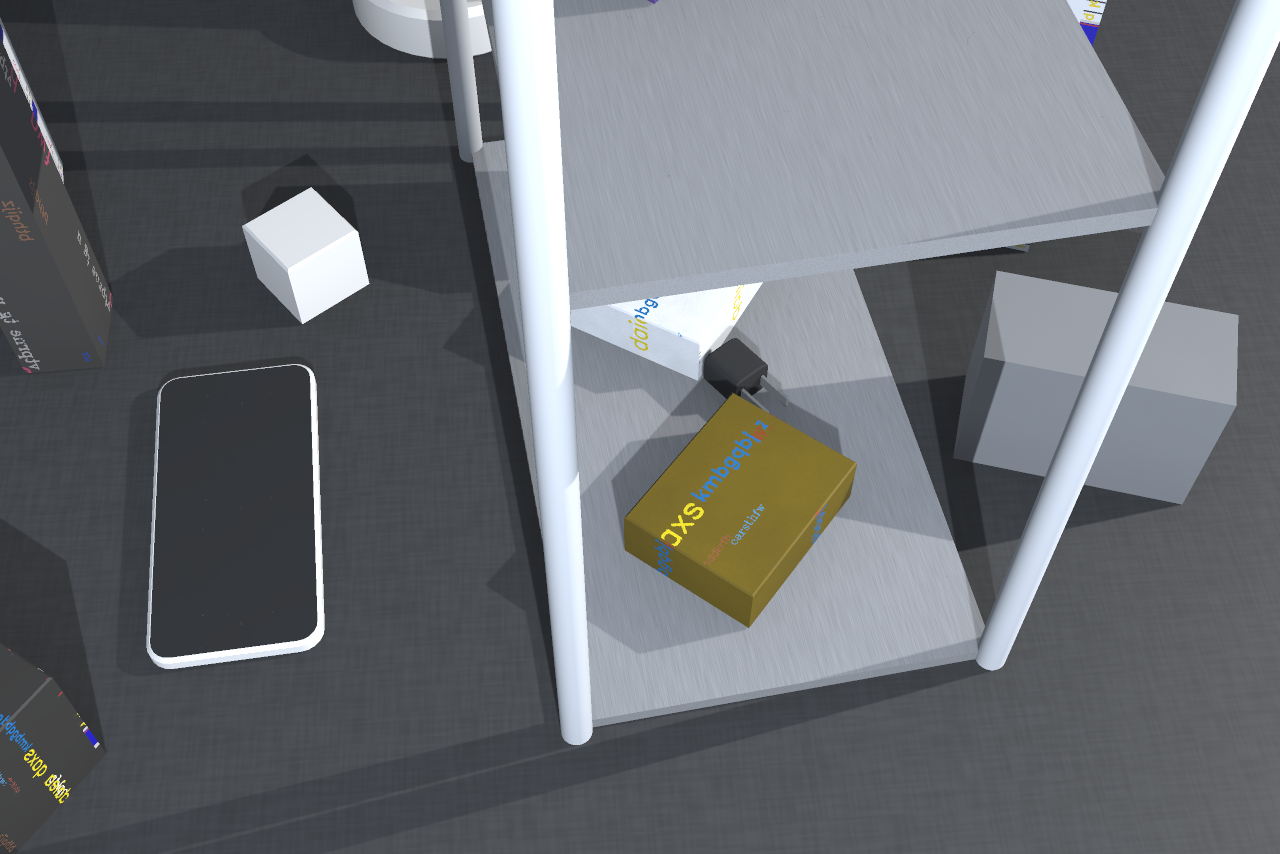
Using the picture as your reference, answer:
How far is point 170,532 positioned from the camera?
673 millimetres

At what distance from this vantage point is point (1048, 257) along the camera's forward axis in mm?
782

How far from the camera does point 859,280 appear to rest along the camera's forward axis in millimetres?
773

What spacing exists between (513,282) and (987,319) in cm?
24.0

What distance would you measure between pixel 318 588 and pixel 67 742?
0.395 ft

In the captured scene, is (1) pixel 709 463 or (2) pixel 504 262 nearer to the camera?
(1) pixel 709 463

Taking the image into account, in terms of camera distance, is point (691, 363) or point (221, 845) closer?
point (221, 845)

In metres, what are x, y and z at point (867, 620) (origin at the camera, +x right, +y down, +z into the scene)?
(0.099, 0.084, 0.649)

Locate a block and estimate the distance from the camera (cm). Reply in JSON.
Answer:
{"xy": [1050, 369], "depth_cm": 64.2}

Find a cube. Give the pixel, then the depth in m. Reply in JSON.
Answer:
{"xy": [306, 254], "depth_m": 0.727}

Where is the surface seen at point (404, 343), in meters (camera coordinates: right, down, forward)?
(-0.118, -0.042, 0.747)

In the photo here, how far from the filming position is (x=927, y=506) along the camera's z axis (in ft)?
2.243

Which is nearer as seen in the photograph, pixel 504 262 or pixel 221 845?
pixel 221 845

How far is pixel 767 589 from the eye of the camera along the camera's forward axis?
0.639 meters

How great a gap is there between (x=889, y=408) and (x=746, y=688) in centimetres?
16.5

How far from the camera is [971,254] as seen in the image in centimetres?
78.3

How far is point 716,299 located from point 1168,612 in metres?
0.250

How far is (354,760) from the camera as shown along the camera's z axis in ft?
2.029

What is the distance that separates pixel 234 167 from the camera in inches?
32.25
